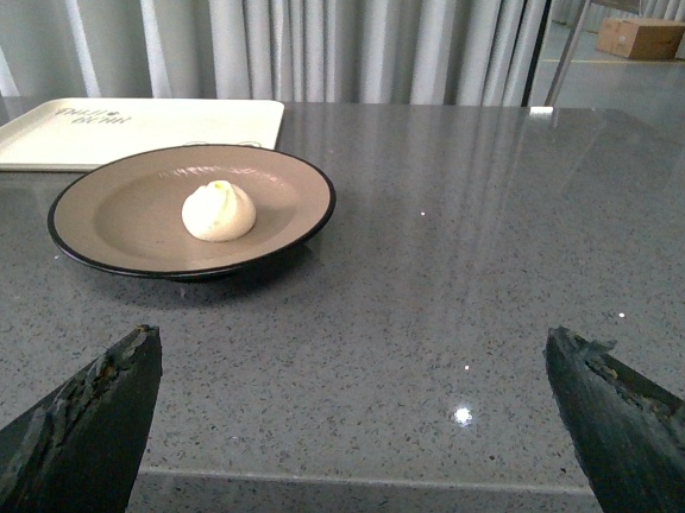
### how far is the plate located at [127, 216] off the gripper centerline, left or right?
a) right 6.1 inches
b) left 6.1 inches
b)

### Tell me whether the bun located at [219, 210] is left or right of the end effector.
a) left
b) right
a)

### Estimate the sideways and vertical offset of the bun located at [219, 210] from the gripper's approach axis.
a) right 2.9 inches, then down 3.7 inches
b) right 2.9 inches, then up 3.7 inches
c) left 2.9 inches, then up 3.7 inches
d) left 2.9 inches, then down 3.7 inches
d)

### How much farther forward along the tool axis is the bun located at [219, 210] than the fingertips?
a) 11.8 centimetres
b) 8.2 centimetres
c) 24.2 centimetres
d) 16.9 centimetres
c)

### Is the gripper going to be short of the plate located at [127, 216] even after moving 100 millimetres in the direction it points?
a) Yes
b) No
a)

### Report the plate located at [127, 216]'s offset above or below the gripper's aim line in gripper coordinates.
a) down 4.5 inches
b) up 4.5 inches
a)

